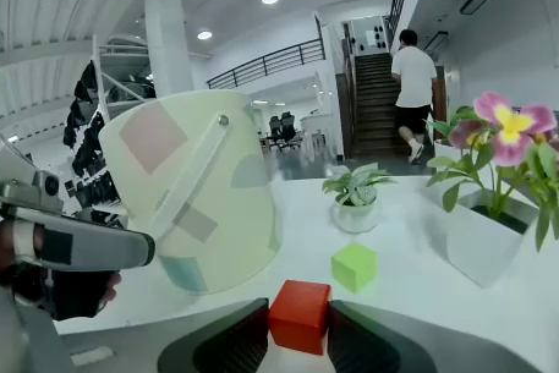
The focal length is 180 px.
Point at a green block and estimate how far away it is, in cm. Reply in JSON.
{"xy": [354, 267], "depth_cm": 14.3}
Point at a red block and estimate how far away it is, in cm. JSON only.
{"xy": [301, 313], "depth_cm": 9.5}
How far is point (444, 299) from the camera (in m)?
0.123
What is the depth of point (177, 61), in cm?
102.9
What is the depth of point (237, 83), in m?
4.982
